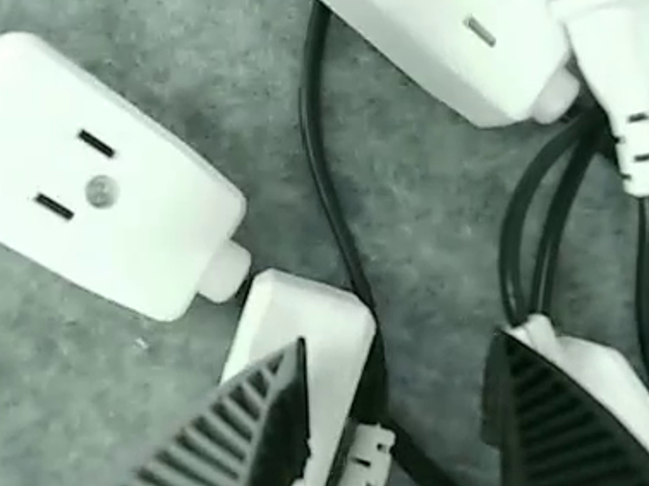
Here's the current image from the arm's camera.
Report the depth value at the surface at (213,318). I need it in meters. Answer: 0.150 meters
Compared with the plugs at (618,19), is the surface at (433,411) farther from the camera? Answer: Yes
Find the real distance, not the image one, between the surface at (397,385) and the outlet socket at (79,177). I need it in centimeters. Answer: 7.0 centimeters
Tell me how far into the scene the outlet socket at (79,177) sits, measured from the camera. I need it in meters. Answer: 0.126 meters
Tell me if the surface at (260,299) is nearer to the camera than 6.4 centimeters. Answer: No
